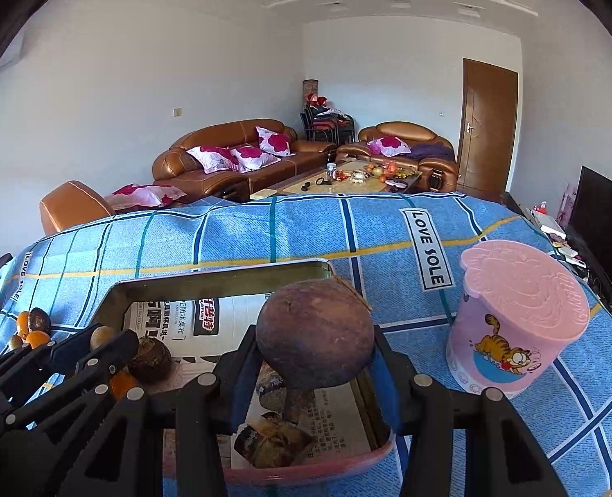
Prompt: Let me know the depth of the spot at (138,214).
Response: Roughly 27.4 cm.

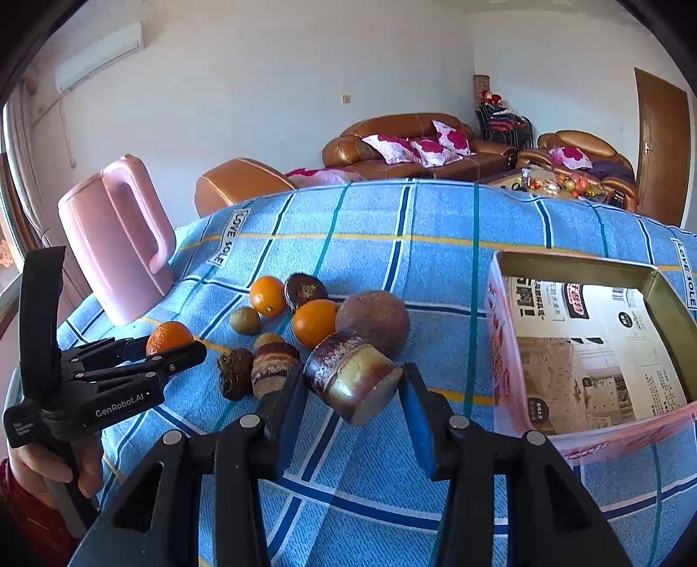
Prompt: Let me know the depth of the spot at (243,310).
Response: Roughly 22.2 cm.

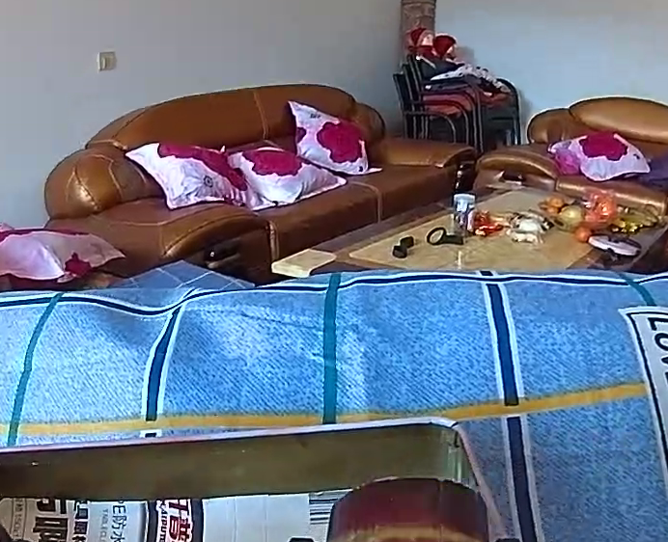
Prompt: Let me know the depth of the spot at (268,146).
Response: Roughly 285.9 cm.

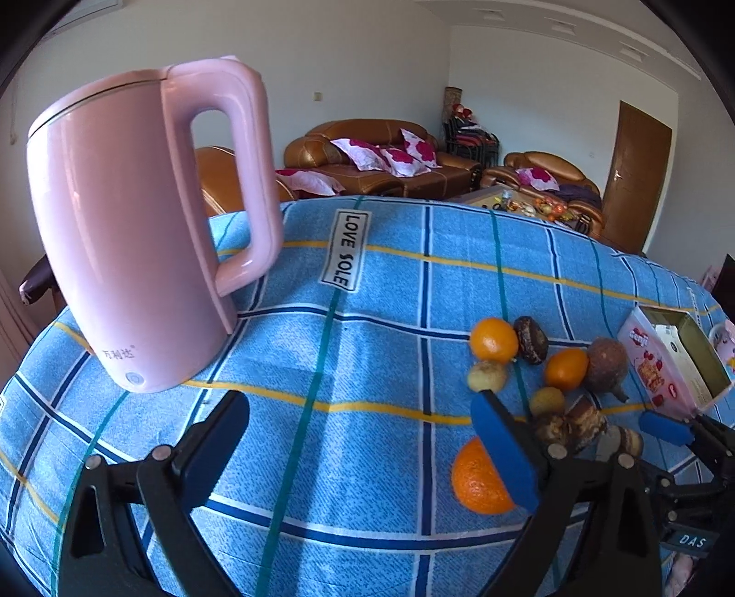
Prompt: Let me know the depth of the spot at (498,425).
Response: Roughly 8.3 cm.

